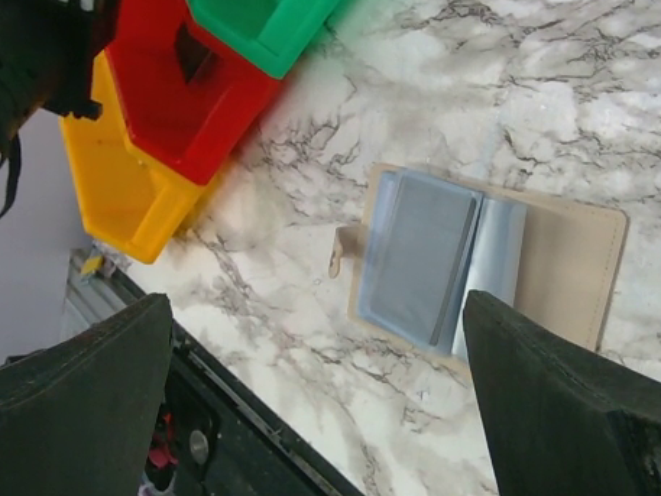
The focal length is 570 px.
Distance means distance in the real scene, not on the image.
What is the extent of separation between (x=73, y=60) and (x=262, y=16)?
5.61 inches

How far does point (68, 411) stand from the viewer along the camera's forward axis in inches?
3.60

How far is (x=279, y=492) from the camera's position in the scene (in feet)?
1.446

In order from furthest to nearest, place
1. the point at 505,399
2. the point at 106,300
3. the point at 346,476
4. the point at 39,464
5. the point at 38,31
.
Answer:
the point at 106,300 → the point at 346,476 → the point at 38,31 → the point at 505,399 → the point at 39,464

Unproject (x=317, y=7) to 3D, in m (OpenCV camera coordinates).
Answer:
(-0.008, -0.151, 0.352)

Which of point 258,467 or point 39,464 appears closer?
point 39,464

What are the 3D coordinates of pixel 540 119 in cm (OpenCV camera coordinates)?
(10.6, -6.5, 28.2)

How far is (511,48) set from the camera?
0.293 metres

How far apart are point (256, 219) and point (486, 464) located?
252mm

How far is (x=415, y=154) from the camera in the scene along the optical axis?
1.117 feet

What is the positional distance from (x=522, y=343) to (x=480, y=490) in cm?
24.2

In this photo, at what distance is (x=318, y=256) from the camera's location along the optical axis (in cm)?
40.6

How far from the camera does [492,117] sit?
30.2cm

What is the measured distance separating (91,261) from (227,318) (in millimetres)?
311

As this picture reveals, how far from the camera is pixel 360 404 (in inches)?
14.83

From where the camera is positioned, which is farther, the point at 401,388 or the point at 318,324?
the point at 318,324

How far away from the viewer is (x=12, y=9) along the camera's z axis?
0.284m

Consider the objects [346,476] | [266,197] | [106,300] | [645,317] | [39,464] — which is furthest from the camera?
[106,300]

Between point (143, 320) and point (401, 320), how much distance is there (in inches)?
8.87

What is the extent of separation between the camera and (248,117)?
0.418 m

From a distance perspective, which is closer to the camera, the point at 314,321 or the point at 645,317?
the point at 645,317

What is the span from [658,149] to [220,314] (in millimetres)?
366

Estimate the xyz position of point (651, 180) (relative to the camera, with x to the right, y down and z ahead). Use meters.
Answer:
(0.141, -0.030, 0.245)
